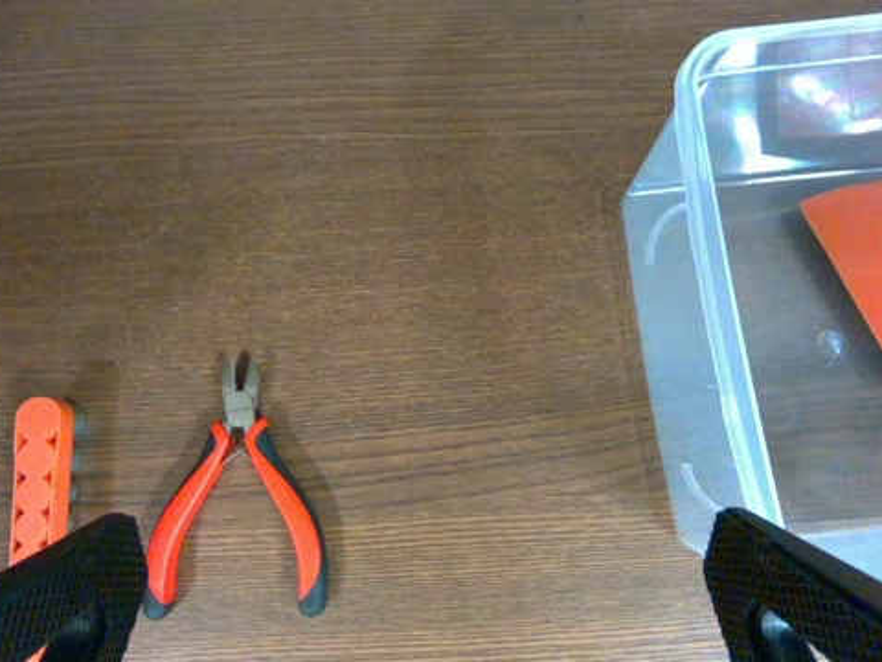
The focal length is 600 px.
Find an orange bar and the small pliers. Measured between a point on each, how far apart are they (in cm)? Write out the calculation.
Orange bar: at (39, 482), depth ~ 23.8 cm
Small pliers: at (239, 409), depth ~ 25.7 cm
Gap in the image plane ~ 8.0 cm
Depth gap = 25.7 - 23.8 = 1.9 cm
Total distance = sqrt(gap in the image plane**2 + depth gap**2) = sqrt(8.0**2 + 1.9**2) = 8.2 cm
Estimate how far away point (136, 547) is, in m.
0.094
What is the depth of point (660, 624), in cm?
24.7
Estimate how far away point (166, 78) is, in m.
0.296
